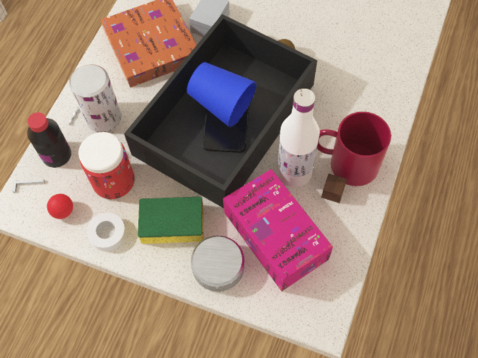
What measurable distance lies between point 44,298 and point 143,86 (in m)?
1.05

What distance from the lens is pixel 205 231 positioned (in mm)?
1060

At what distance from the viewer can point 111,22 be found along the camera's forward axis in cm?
122.1

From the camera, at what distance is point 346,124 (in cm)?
105.5

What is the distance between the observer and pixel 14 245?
6.776 ft

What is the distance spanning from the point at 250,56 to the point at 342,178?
0.32 meters

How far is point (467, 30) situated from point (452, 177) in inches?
25.19

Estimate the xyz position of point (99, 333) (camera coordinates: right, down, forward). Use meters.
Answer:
(-0.423, 0.468, 1.933)

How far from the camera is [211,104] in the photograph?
108.5cm

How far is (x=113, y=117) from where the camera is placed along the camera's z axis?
1122 millimetres

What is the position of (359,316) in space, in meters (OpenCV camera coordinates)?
(0.367, 0.420, 1.941)

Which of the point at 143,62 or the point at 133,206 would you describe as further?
the point at 143,62

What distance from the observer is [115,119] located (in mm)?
1133

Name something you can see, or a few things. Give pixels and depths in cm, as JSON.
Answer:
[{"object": "mug", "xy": [361, 141], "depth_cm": 111.4}]

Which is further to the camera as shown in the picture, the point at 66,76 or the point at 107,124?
the point at 66,76

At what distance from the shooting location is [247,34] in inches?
45.80

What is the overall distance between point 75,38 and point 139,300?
1.07 metres

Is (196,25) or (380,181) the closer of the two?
(380,181)
